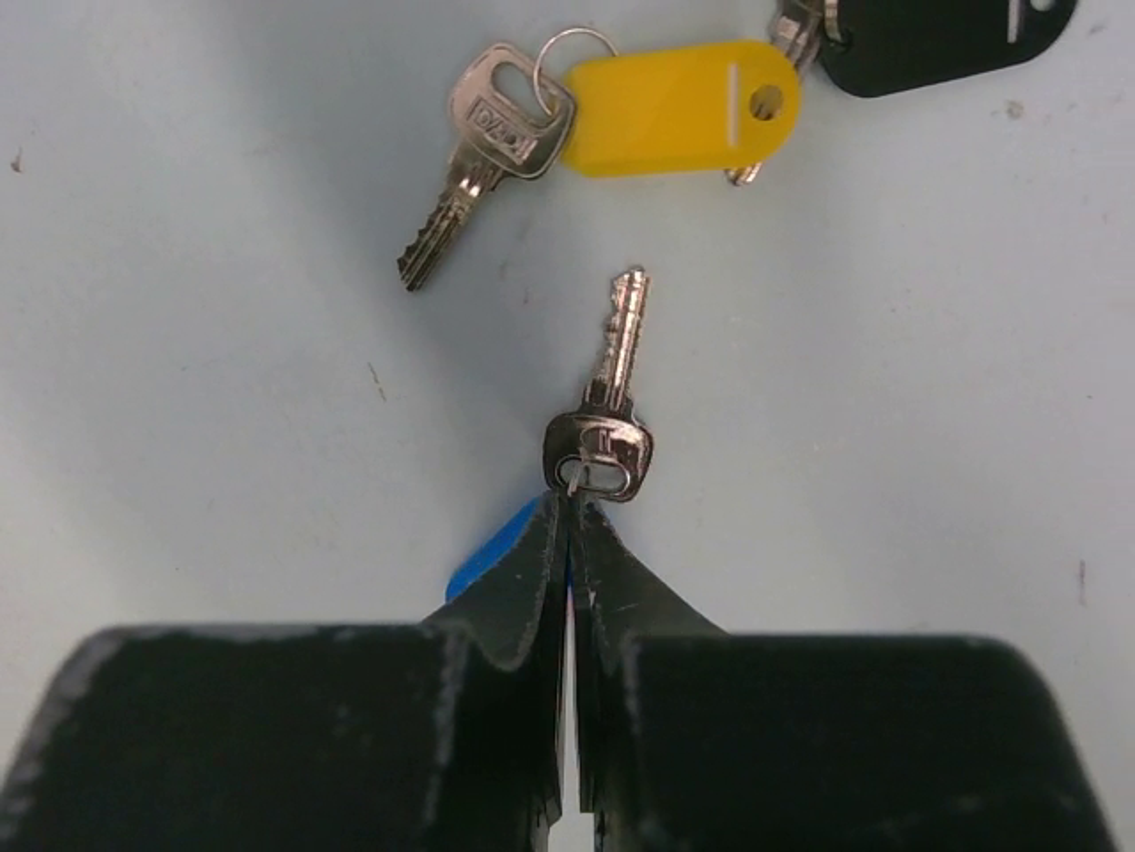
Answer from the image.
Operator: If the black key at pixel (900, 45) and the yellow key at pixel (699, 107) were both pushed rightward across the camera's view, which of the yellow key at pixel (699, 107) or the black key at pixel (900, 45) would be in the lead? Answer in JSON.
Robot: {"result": "the black key"}
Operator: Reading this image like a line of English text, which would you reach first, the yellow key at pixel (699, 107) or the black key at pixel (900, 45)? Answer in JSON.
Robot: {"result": "the yellow key"}
